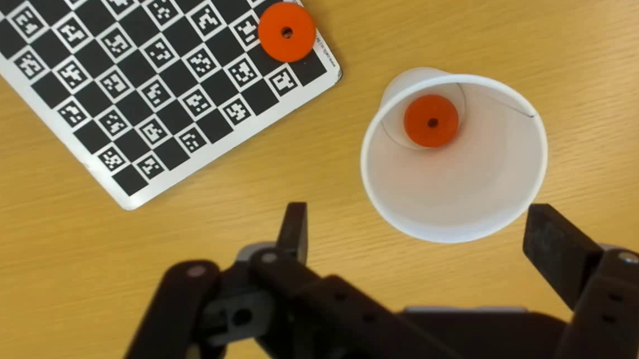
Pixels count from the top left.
If you traced a finger across the picture starting from its left side, would it hit the orange circle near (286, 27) after the white cup? Answer: no
Once the photo is flipped top to bottom, which side of the frame holds the white cup, left or right? Answer: right
If you cropped rows off the bottom of the photo one at a time, which of the white cup or the orange circle would disappear first? Answer: the white cup
